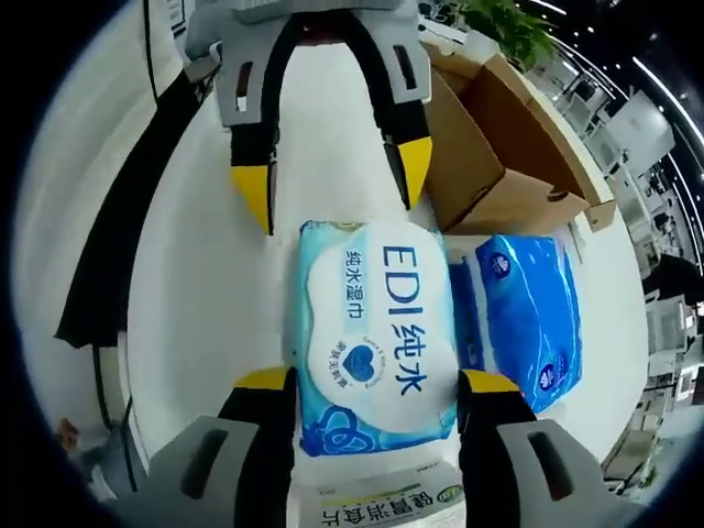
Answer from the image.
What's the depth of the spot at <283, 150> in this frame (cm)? I'd say 20.1 centimeters.
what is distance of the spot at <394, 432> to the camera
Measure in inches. I'd estimate 3.6 inches.
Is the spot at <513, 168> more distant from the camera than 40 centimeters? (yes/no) no
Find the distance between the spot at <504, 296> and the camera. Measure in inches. 5.4 inches.
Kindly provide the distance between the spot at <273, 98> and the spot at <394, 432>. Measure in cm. Roughly 17.4 centimeters in a straight line.
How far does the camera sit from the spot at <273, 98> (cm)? Maybe 8.5 centimeters.
